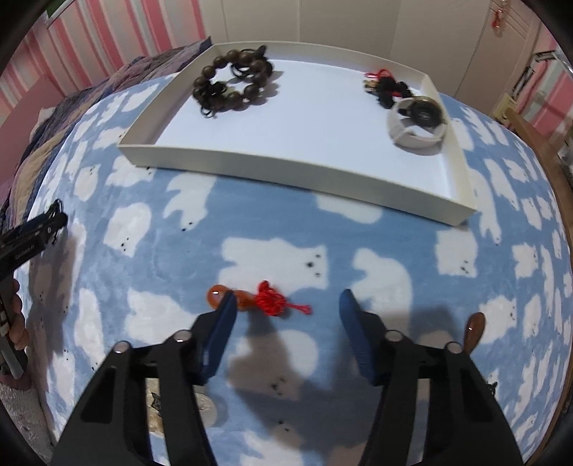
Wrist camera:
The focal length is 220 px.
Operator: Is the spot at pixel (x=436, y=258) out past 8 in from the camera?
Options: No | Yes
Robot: No
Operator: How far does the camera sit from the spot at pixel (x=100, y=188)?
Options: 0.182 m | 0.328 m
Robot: 0.182 m
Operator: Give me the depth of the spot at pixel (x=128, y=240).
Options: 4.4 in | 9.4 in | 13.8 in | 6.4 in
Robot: 6.4 in
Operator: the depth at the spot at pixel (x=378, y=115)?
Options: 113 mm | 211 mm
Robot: 211 mm
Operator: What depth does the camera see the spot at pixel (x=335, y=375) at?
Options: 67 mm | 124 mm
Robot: 124 mm
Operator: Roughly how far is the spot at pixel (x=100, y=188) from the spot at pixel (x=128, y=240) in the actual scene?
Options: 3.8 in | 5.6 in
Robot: 3.8 in
